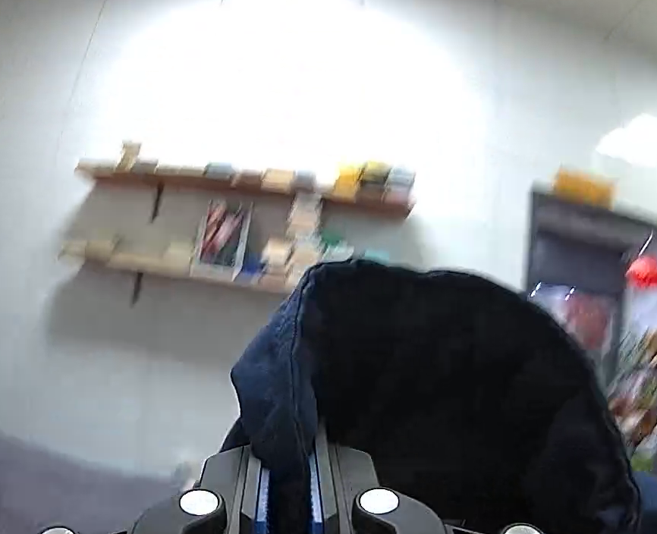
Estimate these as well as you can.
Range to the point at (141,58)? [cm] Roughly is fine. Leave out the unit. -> 194
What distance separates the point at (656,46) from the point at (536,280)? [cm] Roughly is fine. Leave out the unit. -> 166
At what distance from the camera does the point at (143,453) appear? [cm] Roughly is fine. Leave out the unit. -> 162
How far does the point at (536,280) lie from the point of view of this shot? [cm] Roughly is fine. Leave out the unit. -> 183
